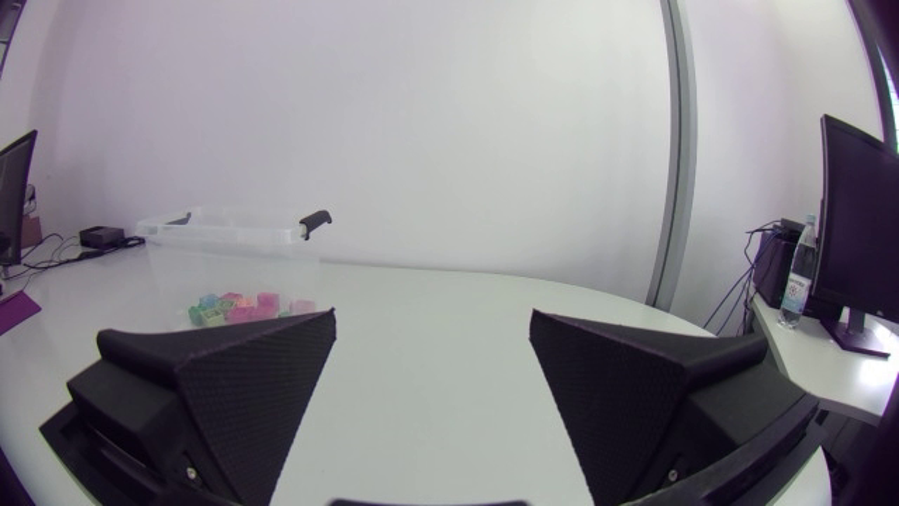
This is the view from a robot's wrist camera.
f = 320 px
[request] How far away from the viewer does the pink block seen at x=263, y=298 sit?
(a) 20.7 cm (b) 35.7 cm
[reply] (b)
